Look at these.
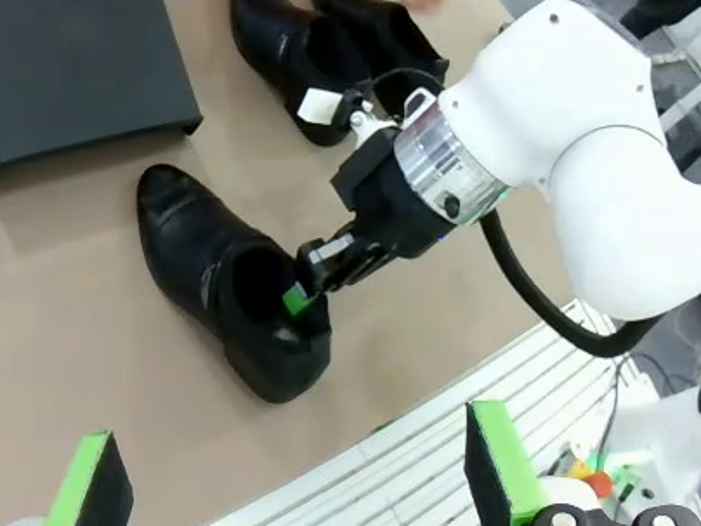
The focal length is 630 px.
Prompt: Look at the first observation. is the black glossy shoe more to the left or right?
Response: Left

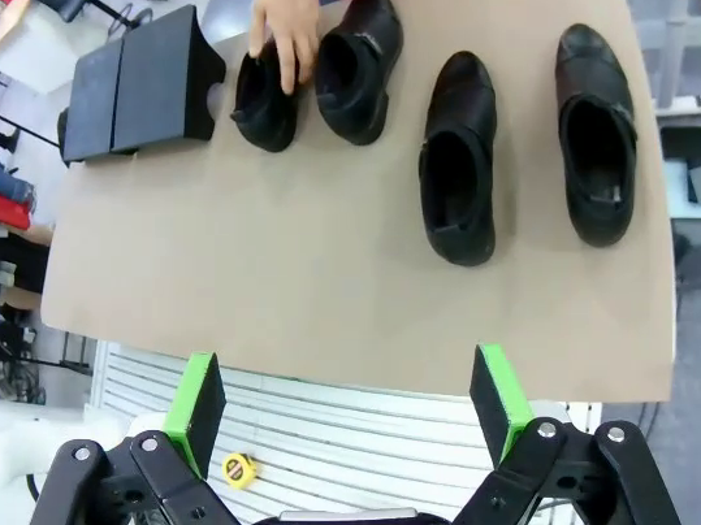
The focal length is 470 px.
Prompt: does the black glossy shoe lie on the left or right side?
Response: Right

